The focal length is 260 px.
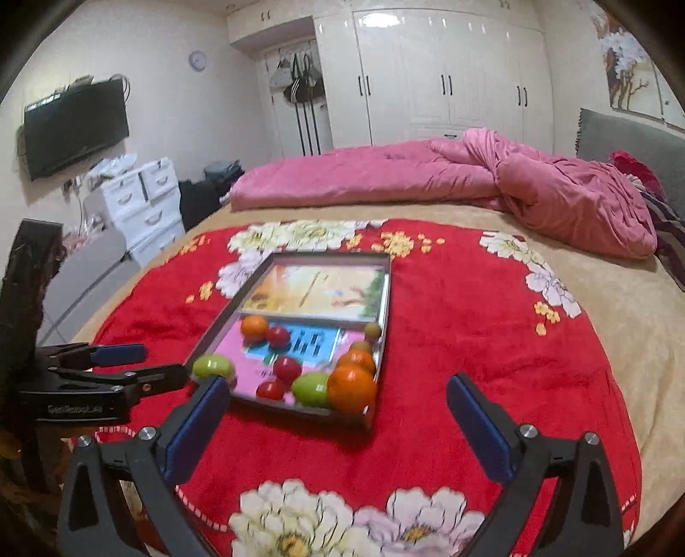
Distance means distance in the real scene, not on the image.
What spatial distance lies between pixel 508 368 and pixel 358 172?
28.43 inches

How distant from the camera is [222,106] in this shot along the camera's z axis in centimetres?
200.5

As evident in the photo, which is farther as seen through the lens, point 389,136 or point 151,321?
point 389,136

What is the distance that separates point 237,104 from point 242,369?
3.184 meters

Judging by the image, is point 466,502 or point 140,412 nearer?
point 466,502

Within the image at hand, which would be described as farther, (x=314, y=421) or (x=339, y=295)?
(x=339, y=295)

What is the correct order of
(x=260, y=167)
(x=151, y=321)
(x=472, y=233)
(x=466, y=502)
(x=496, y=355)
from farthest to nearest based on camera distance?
(x=260, y=167), (x=472, y=233), (x=151, y=321), (x=496, y=355), (x=466, y=502)

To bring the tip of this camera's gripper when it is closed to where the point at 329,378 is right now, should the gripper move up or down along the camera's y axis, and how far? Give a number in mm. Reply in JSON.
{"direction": "down", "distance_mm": 31}

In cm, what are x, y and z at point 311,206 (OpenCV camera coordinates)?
(-9.0, -30.0, 80.3)

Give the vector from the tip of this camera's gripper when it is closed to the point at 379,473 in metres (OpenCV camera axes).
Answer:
(0.033, 0.113, 0.060)

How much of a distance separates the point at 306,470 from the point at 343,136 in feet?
9.252

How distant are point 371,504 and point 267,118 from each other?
3822 millimetres

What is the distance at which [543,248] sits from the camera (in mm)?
460

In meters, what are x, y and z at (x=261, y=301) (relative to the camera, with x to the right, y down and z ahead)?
(-0.122, 0.002, 0.395)

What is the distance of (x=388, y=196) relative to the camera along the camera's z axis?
73.5cm

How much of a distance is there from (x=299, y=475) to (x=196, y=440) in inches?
6.64

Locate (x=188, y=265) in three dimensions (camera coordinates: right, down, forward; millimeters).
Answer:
(-356, -80, 539)

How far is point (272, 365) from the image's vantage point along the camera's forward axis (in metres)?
0.304

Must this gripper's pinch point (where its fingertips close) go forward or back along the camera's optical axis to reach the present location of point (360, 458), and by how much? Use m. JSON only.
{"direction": "forward", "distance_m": 0.076}

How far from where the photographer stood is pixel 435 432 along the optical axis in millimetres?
211

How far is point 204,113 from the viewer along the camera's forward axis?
180.9 centimetres

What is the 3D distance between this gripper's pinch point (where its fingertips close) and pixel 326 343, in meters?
0.199

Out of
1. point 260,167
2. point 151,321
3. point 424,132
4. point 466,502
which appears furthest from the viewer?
point 424,132

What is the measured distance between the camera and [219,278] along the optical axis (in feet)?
1.559

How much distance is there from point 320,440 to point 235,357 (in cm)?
16.0

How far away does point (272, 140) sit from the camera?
3011mm

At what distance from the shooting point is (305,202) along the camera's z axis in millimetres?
793
